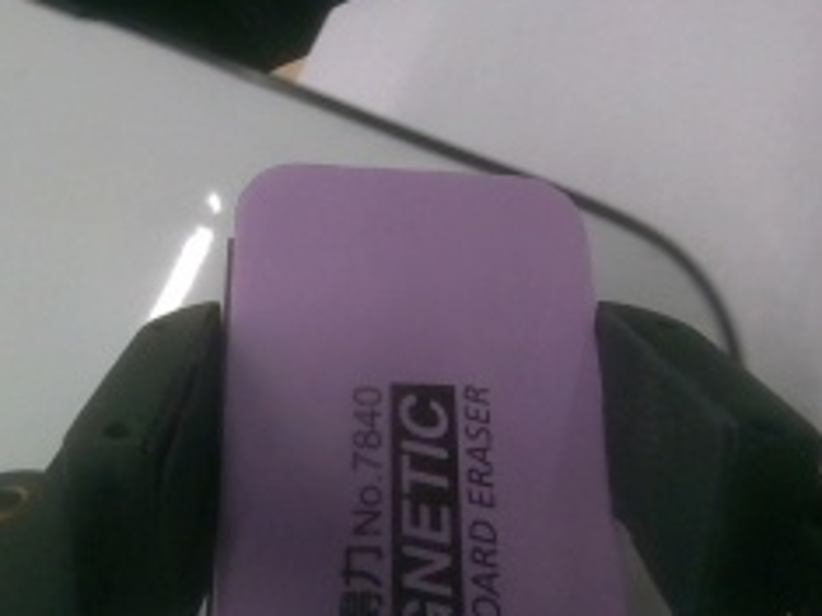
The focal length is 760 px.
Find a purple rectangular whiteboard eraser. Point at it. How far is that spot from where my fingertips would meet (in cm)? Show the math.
Where the fingertips would meet: pixel (405, 358), depth ≈ 11.2 cm
Purple rectangular whiteboard eraser: pixel (421, 610), depth ≈ 8.0 cm
Forward = object depth - fingertip depth = 8.0 - 11.2 = -3.2 cm
Right of the fingertips ≈ -0.1 cm
Down from the fingertips ≈ 2.5 cm
Straight-line distance = √(forward² + right² + down²) = √((-3.2)² + (-0.1)² + 2.5²) = 4.1 cm
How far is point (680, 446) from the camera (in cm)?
7.5
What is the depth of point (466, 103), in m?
0.29
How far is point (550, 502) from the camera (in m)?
0.09
